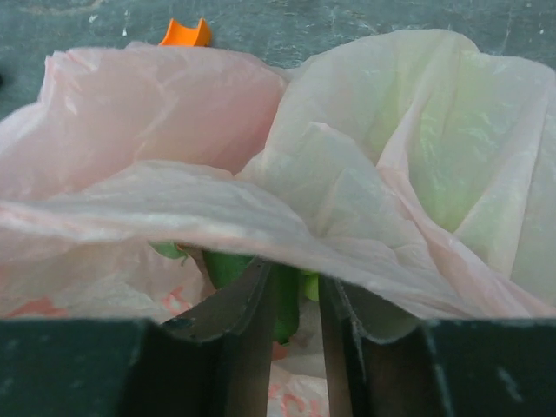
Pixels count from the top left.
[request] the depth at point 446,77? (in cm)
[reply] 18.3 cm
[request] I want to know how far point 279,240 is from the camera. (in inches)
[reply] 4.8 in
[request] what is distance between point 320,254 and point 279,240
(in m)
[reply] 0.014 m
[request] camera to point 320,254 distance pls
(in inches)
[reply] 4.8 in
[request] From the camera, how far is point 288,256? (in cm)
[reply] 11.9 cm
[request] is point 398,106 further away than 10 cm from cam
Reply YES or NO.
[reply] YES
